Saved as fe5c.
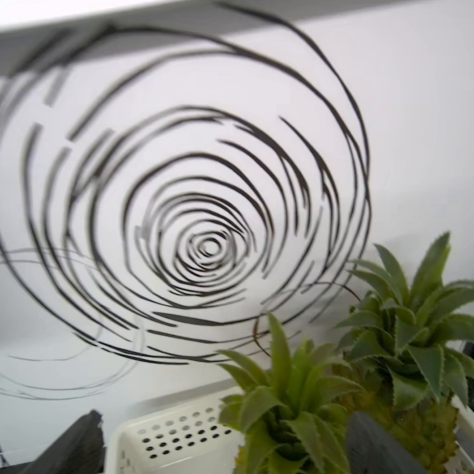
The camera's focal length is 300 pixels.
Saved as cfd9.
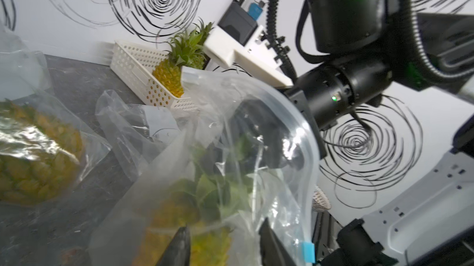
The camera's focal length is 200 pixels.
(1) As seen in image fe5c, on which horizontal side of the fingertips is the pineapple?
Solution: Right
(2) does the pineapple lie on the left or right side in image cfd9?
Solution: Left
